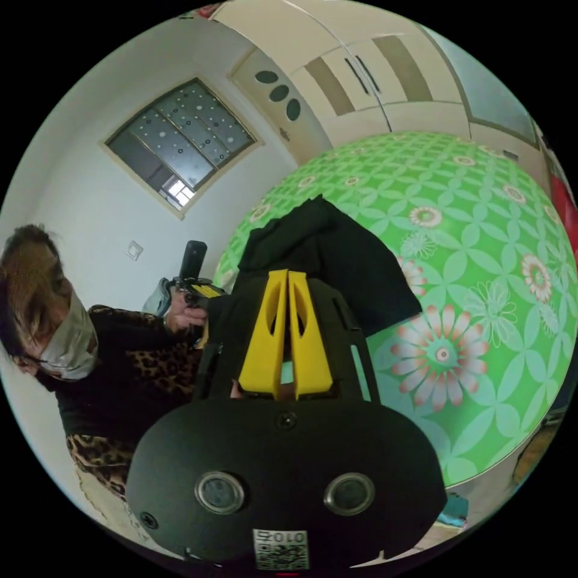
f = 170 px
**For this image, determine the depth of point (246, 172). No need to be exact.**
73 in

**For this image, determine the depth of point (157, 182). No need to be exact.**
53 in

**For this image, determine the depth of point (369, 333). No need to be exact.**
8 in

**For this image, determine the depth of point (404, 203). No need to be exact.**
11 in

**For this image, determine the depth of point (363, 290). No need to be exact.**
9 in

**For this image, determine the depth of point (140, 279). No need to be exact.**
67 in

